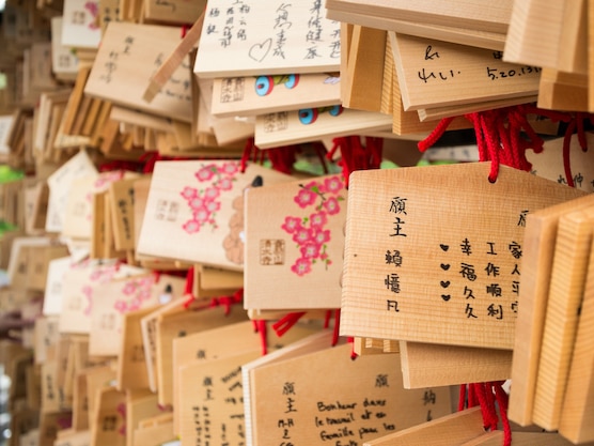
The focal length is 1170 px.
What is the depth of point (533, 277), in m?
0.53
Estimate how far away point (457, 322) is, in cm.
61.1
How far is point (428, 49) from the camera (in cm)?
62.4
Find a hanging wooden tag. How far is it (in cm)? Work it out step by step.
Pixel: (454, 246)
Endpoints: (343, 312), (557, 184)
Size in the image = √((557 − 343)² + (312 − 184)²) = 249 px
Physical size ≈ 13.0 cm
Distance from the camera = focal length × physical size ÷ size in the image = 1170 × 13.0 ÷ 249 = 61.1 cm
